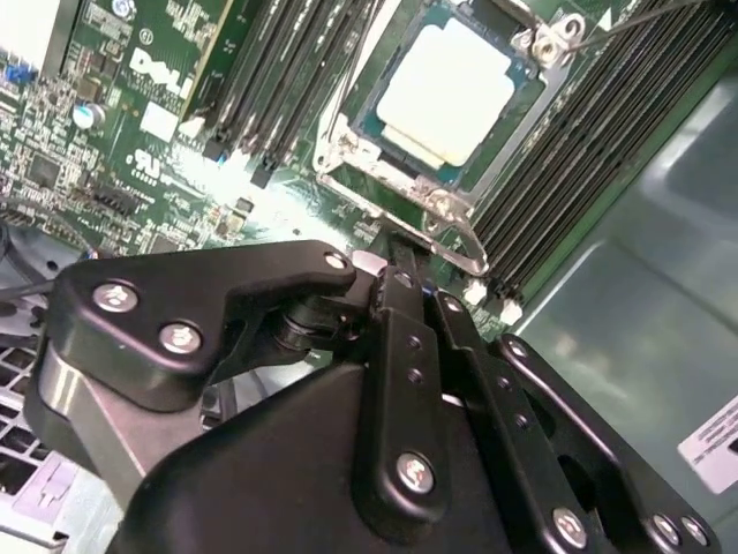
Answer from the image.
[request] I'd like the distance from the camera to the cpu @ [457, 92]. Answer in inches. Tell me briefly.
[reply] The cpu @ [457, 92] sits 7.0 in from the camera.
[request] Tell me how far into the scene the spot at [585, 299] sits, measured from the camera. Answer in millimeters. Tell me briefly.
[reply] Relative to the camera, the spot at [585, 299] sits at a depth of 197 mm.
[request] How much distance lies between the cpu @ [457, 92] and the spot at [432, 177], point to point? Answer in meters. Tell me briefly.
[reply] Between the cpu @ [457, 92] and the spot at [432, 177], the distance is 0.035 m.
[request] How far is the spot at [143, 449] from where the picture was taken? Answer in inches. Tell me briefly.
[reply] Relative to the camera, the spot at [143, 449] sits at a depth of 2.4 in.
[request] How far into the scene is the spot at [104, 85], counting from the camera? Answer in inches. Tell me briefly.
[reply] The distance between the lens and the spot at [104, 85] is 7.3 in.
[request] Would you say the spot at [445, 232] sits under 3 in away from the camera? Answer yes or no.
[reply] No.
